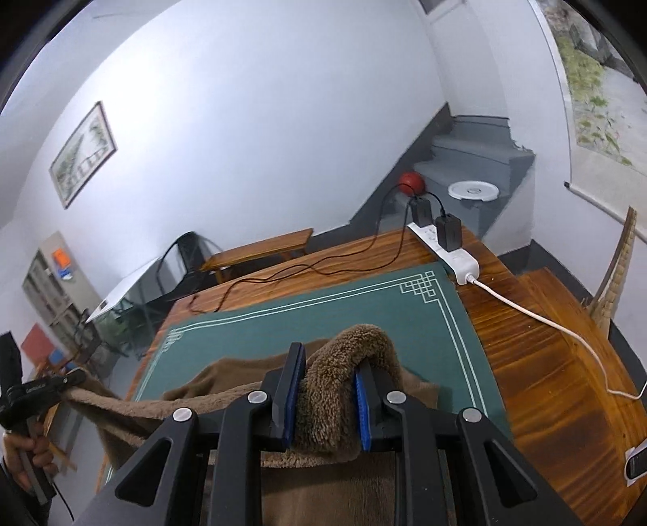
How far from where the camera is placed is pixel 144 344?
2035 millimetres

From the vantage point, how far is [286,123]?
4.887ft

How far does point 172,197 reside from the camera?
1.694m

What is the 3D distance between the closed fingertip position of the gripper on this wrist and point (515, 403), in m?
0.276

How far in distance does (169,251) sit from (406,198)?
6.773 feet

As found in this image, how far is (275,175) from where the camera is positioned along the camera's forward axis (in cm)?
170.4

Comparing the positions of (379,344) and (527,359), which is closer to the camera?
(379,344)

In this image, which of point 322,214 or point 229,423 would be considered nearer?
point 229,423

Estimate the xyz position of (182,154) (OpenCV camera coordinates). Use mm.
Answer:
(-1115, -993, 1512)

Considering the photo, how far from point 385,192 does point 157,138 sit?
1897 millimetres

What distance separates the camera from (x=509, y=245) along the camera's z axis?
1.167 meters

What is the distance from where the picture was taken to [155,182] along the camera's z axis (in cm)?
159.7

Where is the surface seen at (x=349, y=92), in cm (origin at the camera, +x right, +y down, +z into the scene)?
(16.0, -134.1, 138.1)

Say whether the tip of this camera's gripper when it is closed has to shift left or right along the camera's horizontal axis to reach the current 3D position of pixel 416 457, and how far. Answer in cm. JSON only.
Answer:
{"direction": "right", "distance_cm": 2.2}

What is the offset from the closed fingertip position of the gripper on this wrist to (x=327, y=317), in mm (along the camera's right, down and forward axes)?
(1, 27, 341)

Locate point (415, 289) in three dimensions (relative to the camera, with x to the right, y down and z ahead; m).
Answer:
(0.165, 0.010, 0.447)

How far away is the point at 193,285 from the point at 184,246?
0.400 m

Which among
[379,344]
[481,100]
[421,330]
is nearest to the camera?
[379,344]

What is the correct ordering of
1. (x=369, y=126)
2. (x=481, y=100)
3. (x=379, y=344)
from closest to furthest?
(x=379, y=344) → (x=481, y=100) → (x=369, y=126)

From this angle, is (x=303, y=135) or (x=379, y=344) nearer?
(x=379, y=344)

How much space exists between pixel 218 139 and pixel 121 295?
1449 millimetres

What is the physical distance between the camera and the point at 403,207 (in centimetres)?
174.8

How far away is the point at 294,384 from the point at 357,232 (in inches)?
78.17

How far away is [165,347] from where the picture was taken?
1.886 feet

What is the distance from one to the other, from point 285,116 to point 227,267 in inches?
48.45

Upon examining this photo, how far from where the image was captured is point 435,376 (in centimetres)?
30.1

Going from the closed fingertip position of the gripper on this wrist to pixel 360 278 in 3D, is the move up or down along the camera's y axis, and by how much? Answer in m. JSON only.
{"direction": "up", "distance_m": 0.048}
